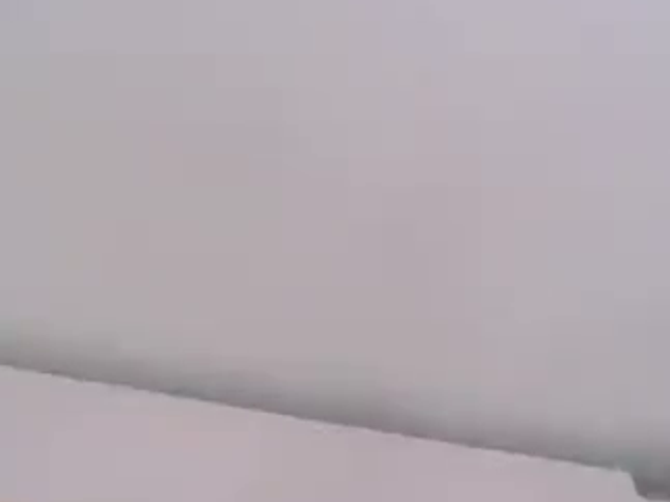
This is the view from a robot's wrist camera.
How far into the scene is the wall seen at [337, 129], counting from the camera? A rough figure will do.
Somewhere near 59 centimetres.

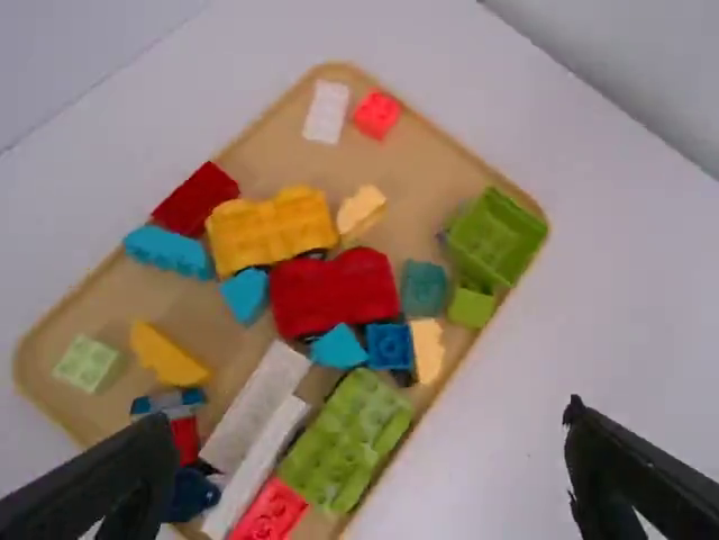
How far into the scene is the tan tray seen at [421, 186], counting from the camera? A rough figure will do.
Somewhere near 40 centimetres.

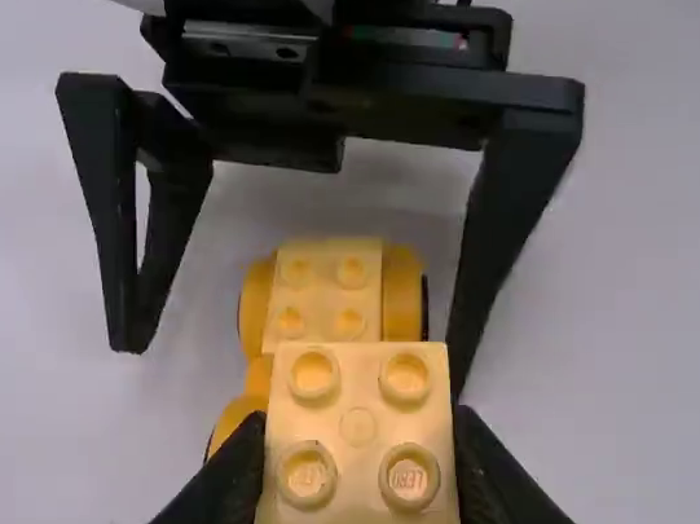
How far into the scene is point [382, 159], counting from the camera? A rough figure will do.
Somewhere near 22 centimetres.

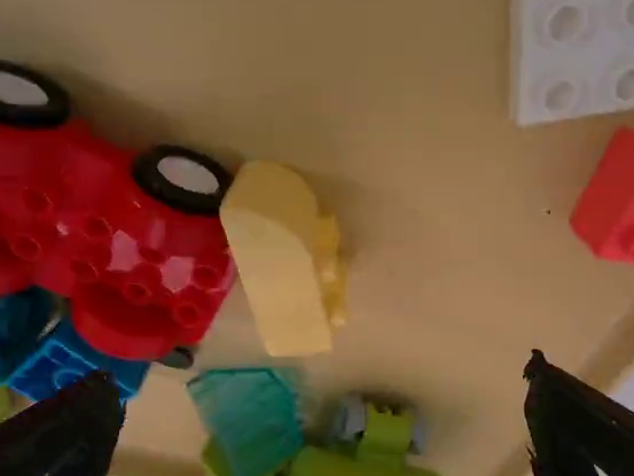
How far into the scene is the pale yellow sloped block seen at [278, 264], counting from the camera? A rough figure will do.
Somewhere near 12 centimetres.

